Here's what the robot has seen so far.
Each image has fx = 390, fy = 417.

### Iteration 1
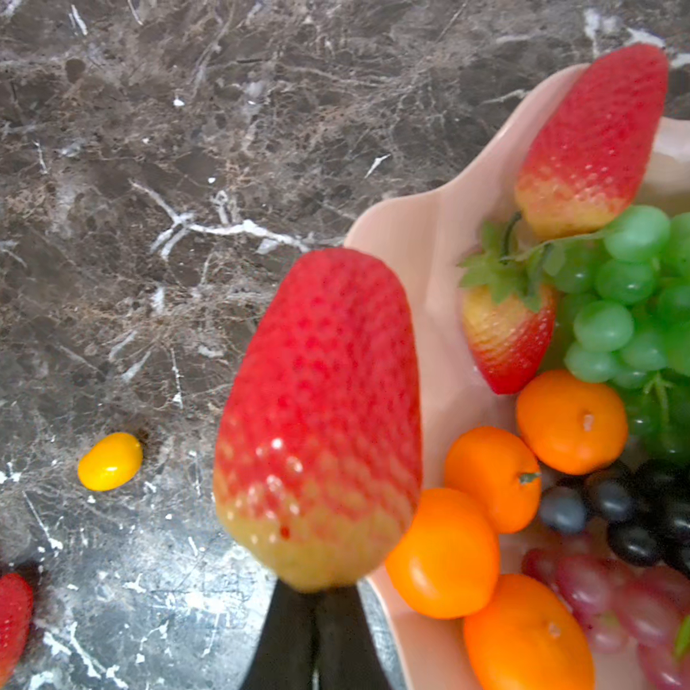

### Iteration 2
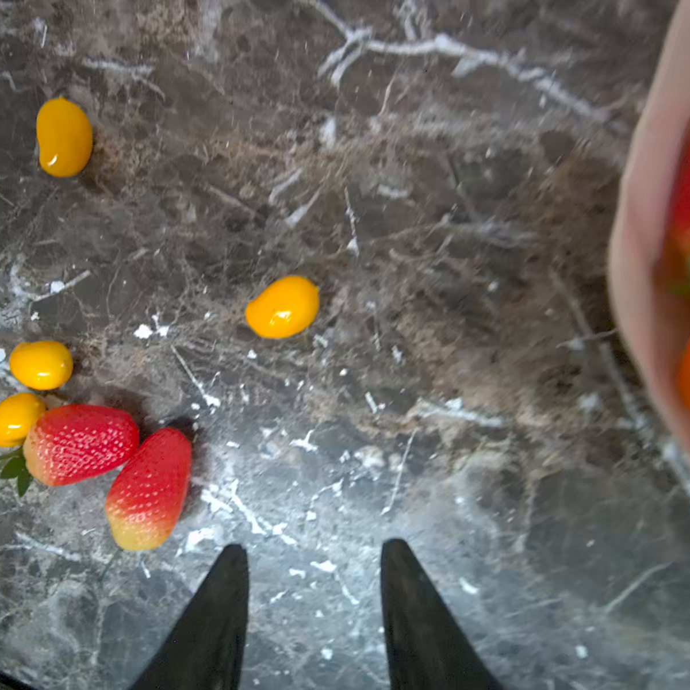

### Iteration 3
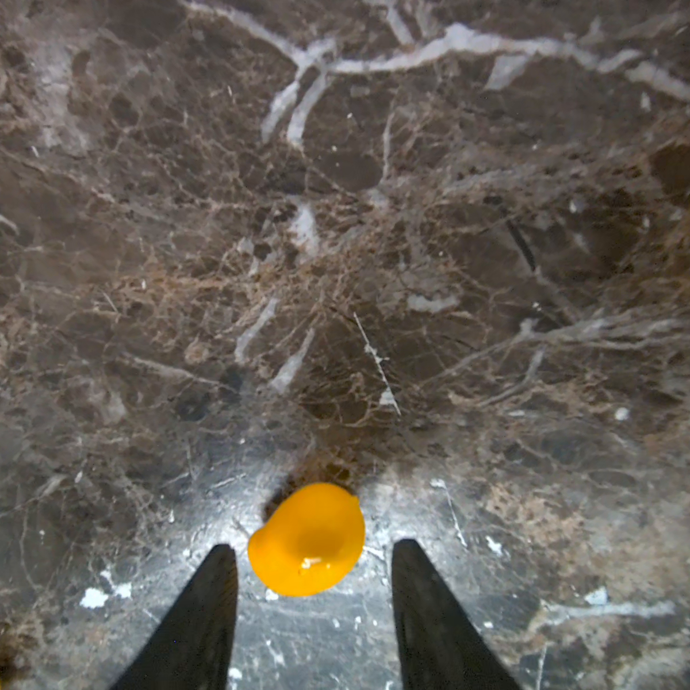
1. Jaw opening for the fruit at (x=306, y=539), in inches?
1.5 inches
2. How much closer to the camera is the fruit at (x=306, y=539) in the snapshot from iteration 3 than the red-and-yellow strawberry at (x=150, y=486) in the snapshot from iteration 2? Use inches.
3.3 inches
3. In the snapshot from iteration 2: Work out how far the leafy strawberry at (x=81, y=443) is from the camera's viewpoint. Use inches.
8.1 inches
